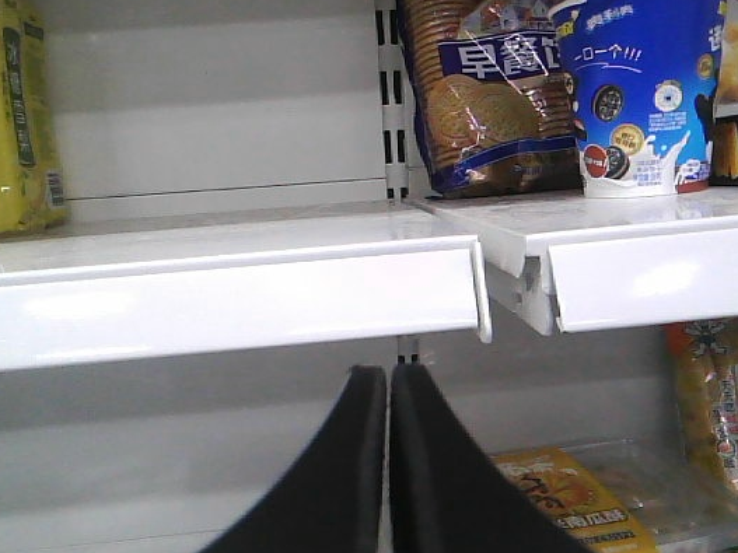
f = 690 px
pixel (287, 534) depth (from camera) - 7.0 centimetres
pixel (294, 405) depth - 61.7 centimetres
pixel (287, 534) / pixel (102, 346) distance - 18.5 centimetres
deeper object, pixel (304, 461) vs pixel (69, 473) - pixel (69, 473)
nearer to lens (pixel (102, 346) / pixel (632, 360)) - pixel (102, 346)
